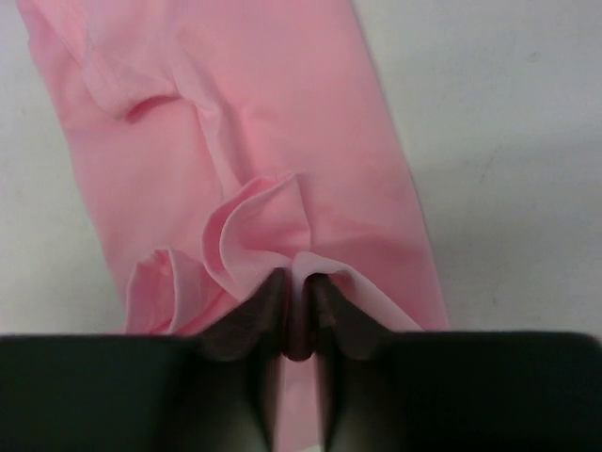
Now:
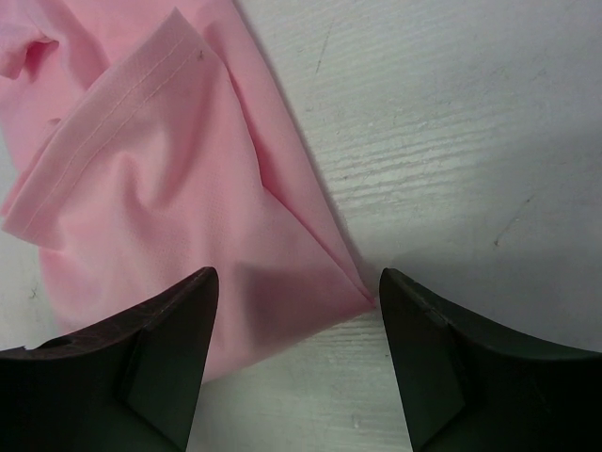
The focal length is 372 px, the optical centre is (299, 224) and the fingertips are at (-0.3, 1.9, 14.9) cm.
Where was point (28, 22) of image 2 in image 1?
[162, 76]
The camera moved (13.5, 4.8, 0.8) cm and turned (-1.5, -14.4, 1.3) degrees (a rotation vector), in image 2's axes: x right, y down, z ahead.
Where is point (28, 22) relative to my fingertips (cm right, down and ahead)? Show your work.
In image 1: (162, 76)
Lens distortion: small
With the camera's turn undone = (162, 76) rotated by (1.5, 14.4, -1.3) degrees = (257, 76)
Parallax in x = 257 − 28 = 229 px
Pixels from centre = 257 − 299 = -42 px
Depth = (focal length × move right − pixels from centre × move ahead) ÷ parallax = (372 × 13.5 − (-42) × 0.8) ÷ 229 = (5022 − (-33.6)) ÷ 229 = 5055.6 ÷ 229 = 22.1 cm
Right of the camera ≈ -16.3 cm
Down from the camera ≈ -12.2 cm
From the fingertips = (right, down, depth) − fingertips = (-16.3, -12.2, 22.1) − (-0.3, 1.9, 14.9) = (-16.0, -14.1, 7.2) cm
Between the fingers? no
